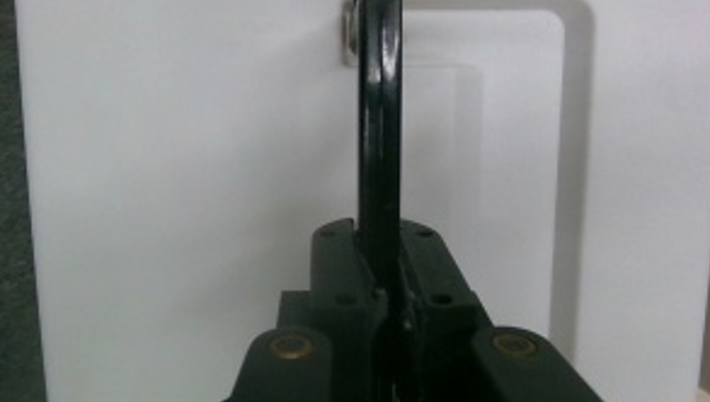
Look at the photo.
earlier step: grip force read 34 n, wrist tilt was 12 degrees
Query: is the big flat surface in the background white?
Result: yes, it's white
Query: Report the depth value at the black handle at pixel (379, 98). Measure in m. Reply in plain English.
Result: 0.089 metres or so.
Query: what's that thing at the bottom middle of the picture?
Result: it's a black gripper with two fingers.
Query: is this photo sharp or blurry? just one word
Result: blurry
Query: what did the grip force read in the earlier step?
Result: the grip force read 34 n.
